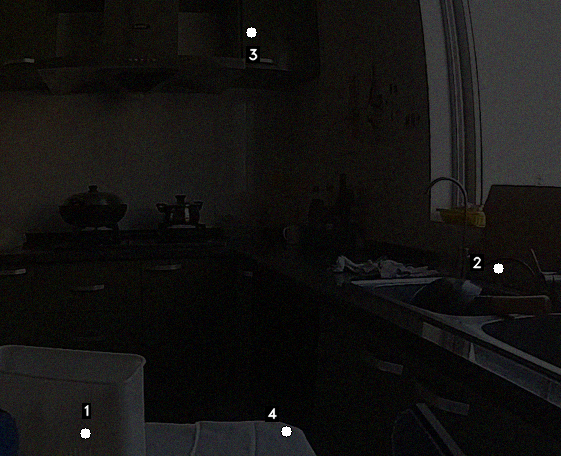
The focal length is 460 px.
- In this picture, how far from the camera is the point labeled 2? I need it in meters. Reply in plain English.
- It's roughly 1.13 m from the lens.
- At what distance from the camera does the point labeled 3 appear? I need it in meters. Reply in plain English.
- Looks like 2.12 m.
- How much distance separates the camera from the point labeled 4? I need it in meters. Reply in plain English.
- About 0.55 m from the camera.
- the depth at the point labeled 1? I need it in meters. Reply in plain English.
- Looks like 0.30 m.
